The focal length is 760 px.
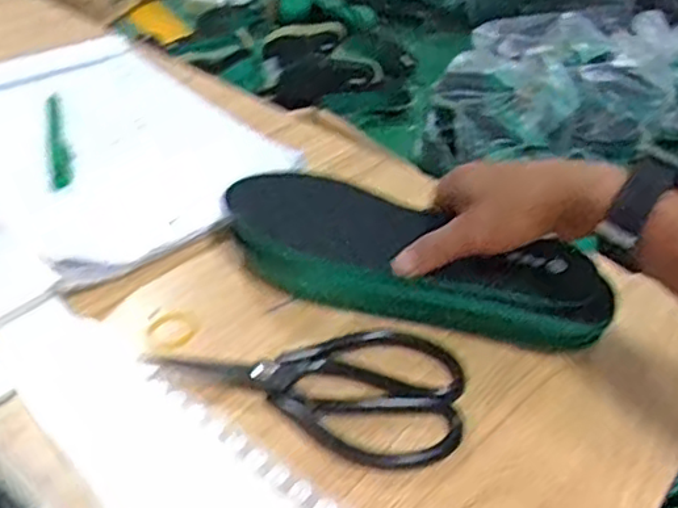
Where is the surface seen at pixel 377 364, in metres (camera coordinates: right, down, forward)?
(0.024, 0.068, 0.466)

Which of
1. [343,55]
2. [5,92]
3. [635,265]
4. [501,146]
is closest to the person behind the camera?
[635,265]

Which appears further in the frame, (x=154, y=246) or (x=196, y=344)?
(x=154, y=246)

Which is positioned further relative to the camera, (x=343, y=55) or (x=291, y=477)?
(x=343, y=55)

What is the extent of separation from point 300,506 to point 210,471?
5.3cm

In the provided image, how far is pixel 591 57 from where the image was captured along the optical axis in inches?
97.84

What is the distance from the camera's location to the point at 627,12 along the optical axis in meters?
2.402

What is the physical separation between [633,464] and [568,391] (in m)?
0.061

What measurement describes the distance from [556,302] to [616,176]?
0.330 feet

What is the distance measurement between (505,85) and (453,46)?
717mm

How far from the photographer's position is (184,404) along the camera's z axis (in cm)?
44.5

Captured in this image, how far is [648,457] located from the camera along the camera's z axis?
1.354 ft

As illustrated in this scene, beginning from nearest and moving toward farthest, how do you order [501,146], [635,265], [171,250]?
[635,265]
[171,250]
[501,146]

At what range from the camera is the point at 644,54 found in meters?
2.414

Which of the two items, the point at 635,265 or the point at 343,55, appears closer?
the point at 635,265

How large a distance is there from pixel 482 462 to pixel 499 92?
151.3 centimetres

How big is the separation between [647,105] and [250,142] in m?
1.935

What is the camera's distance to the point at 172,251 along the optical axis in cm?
55.0

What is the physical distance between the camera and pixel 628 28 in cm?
242.5

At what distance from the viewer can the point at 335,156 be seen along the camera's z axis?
27.06 inches

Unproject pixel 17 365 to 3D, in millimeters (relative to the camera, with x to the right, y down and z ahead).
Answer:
(-189, 66, 472)

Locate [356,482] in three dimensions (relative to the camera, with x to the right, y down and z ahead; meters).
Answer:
(0.010, 0.123, 0.408)

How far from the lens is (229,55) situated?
2.484 metres
